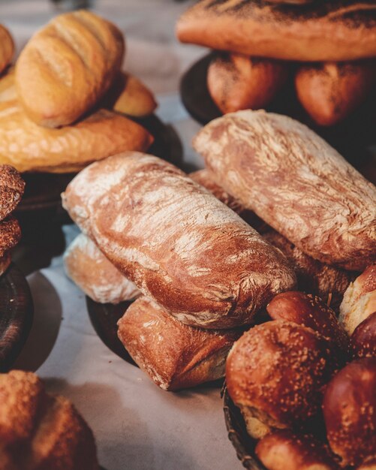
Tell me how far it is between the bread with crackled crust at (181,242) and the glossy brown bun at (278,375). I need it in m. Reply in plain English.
Taking depth into account, the bread with crackled crust at (181,242) and the glossy brown bun at (278,375) are 0.182 m apart.
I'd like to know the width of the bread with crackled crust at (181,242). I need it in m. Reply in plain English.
The estimated width of the bread with crackled crust at (181,242) is 0.115 m.
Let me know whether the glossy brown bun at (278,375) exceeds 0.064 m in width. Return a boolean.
True
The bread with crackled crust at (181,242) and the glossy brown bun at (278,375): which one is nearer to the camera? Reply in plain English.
When the bread with crackled crust at (181,242) and the glossy brown bun at (278,375) are compared by distance to the camera, the closer is the glossy brown bun.
